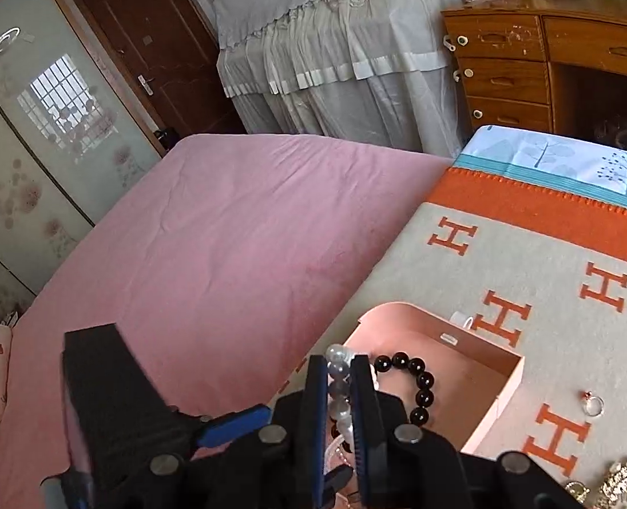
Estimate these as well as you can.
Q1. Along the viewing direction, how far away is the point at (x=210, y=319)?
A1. 64.8 cm

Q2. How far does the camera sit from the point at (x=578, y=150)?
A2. 35.4 cm

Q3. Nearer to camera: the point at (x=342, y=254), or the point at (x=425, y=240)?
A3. The point at (x=425, y=240)

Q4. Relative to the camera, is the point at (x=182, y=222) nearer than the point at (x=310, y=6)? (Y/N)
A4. Y

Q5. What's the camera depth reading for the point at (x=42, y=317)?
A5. 119.3 cm

